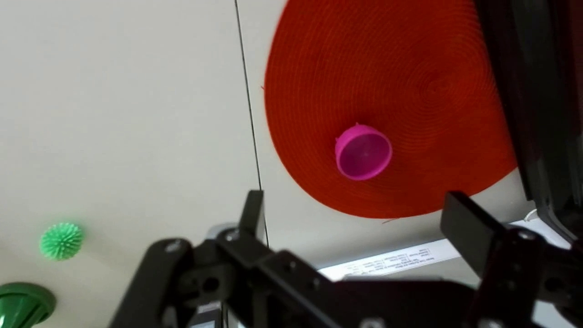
**Question:** Jaw opening for the pink bowl at (363, 149)? Use metres.
**Answer:** Best guess: 0.059 m.

